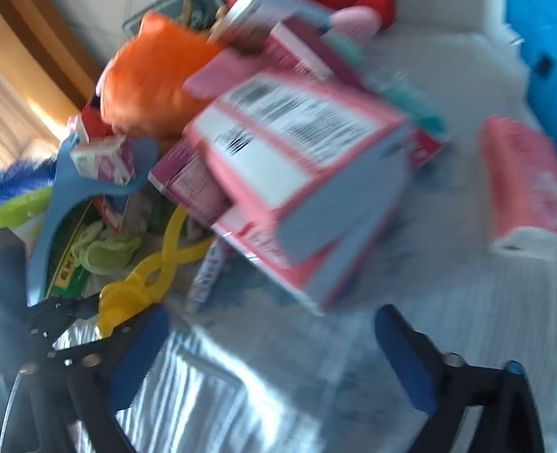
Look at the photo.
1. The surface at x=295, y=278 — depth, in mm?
Looks like 127 millimeters.
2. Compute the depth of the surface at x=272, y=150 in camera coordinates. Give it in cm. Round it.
I'd say 10 centimeters.
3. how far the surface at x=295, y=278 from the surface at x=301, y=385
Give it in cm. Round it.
The distance is about 8 centimeters.
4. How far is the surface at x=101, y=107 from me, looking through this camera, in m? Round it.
About 0.15 meters.
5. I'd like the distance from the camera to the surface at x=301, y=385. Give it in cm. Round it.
Looks like 14 centimeters.
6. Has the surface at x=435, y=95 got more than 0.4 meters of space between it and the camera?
No.
